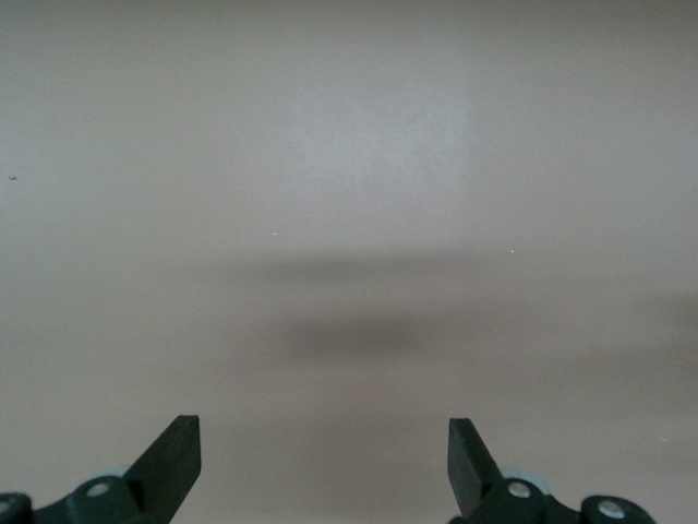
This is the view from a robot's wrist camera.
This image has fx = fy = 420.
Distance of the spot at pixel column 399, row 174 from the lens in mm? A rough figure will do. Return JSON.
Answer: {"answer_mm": 472}
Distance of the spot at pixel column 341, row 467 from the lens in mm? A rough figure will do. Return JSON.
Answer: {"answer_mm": 529}
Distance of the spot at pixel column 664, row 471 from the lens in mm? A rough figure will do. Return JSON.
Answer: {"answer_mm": 518}
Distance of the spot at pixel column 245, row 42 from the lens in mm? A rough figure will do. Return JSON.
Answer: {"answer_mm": 455}
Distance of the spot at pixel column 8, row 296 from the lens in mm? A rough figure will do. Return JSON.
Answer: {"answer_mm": 508}
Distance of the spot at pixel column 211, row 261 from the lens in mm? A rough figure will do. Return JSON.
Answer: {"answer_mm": 494}
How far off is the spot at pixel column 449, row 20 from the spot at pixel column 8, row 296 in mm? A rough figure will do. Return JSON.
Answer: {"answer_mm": 603}
